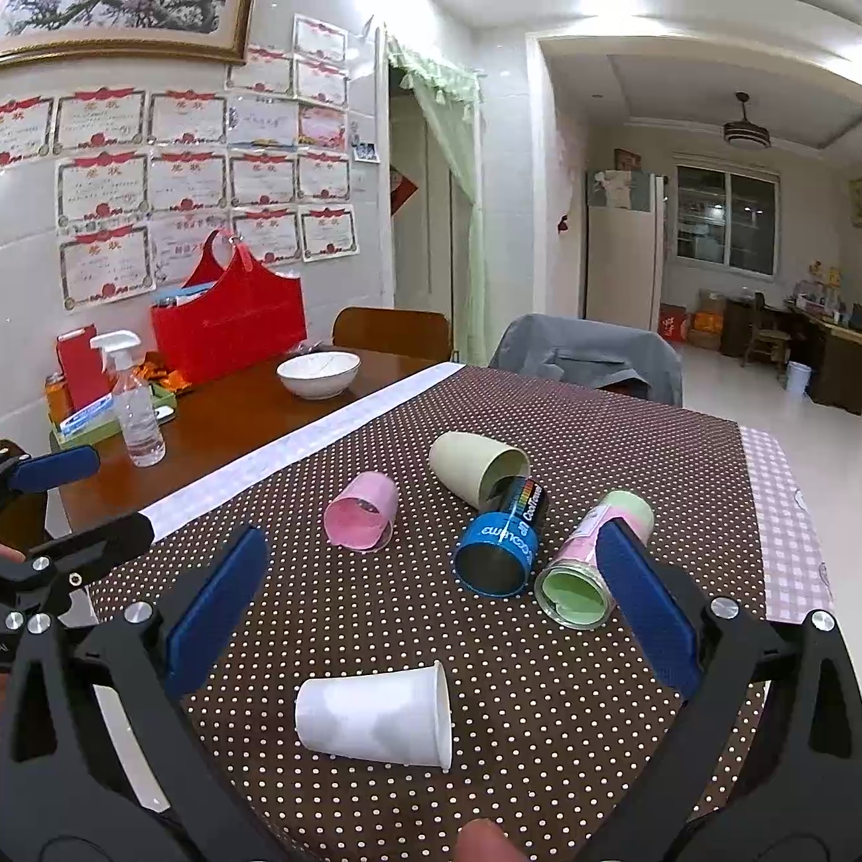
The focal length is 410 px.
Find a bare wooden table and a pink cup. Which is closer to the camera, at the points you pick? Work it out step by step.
Bare wooden table: pixel (217, 424), depth ≈ 66.9 cm
Pink cup: pixel (361, 512), depth ≈ 39.8 cm
Comparison: 39.8 < 66.9
Closer: pink cup
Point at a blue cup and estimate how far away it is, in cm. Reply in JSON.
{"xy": [499, 541], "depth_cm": 31.3}
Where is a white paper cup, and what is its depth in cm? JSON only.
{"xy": [377, 715], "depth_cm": 17.6}
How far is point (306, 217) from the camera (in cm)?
128.4
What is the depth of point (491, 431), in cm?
63.0
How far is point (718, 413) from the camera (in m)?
2.337
